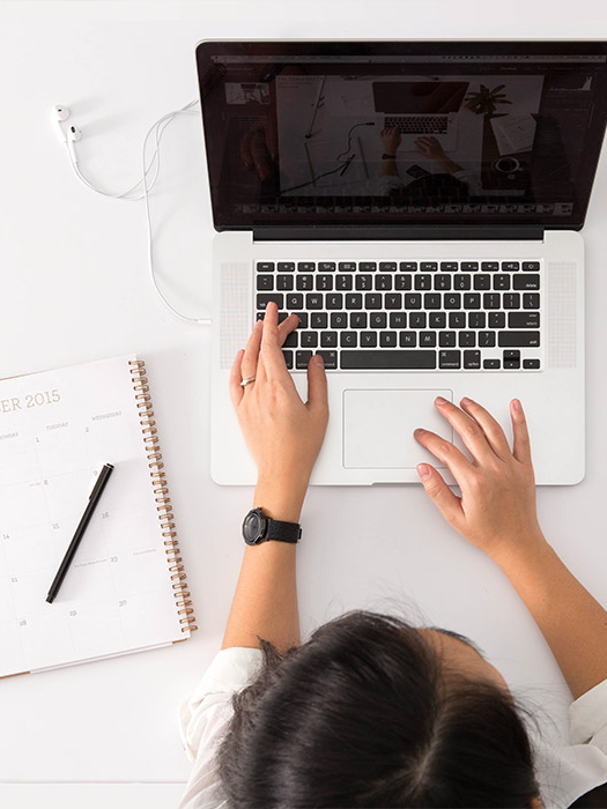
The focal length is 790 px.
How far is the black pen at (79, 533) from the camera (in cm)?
81.0
